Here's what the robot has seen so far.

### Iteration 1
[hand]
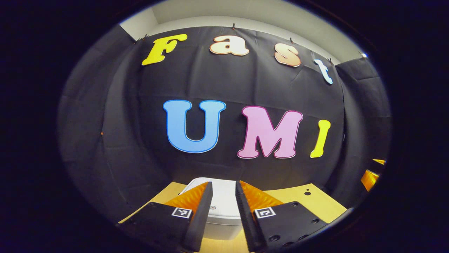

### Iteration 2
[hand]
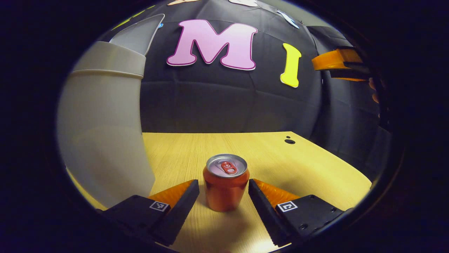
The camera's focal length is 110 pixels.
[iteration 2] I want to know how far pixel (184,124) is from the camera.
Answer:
475 mm.
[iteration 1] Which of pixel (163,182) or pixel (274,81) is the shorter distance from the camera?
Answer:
Pixel (274,81).
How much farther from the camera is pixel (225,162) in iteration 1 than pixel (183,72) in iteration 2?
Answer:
240 mm.
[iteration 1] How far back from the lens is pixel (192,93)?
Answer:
517 mm.
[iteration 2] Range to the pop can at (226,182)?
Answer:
123 mm.
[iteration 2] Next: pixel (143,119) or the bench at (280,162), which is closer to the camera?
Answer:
The bench at (280,162).
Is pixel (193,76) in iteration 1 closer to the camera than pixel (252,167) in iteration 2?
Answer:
No.
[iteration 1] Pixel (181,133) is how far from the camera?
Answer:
549 mm.
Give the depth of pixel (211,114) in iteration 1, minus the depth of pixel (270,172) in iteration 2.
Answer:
255 mm.
